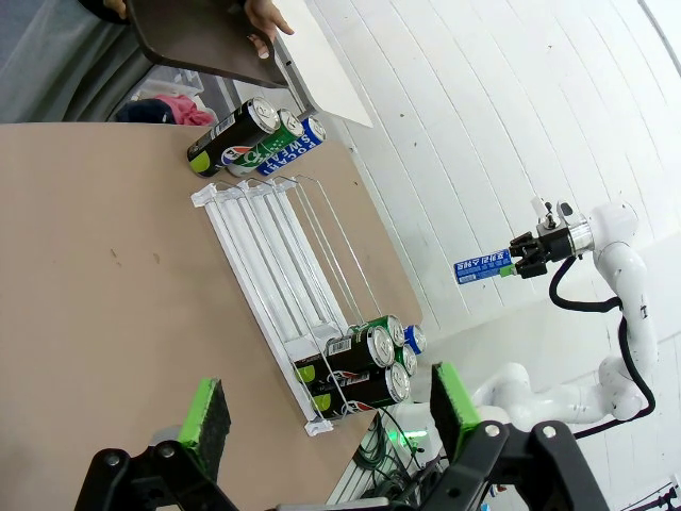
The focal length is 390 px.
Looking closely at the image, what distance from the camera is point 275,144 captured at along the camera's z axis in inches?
21.44

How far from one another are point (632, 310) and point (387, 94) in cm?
171.0

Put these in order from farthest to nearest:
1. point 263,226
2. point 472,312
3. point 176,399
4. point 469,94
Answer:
point 472,312
point 469,94
point 263,226
point 176,399

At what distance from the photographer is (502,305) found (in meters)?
1.990

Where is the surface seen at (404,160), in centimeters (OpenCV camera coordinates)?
(35.7, -54.2, 203.7)

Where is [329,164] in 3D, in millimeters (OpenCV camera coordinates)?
(-26, -240, 952)

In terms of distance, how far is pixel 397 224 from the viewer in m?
2.143

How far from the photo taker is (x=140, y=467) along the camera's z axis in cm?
9.6

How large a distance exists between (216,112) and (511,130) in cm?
165.9

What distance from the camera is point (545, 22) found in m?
1.560

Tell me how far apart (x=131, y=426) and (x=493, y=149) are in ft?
6.509

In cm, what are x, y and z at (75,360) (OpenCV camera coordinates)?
(-23.9, 9.1, 28.3)

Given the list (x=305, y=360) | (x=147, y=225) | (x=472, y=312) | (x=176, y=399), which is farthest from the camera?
(x=472, y=312)

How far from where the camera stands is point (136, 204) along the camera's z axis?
1.338 ft

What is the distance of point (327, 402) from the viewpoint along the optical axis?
0.513m

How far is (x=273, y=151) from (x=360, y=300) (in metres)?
0.383

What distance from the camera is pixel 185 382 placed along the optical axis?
382mm

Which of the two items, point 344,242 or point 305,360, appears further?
point 344,242

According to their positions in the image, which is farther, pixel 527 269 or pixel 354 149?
pixel 354 149

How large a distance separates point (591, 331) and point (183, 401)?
2.109 meters

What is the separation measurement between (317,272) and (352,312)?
0.428 feet

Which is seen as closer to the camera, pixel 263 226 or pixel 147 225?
pixel 147 225

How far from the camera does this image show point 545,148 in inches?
68.76
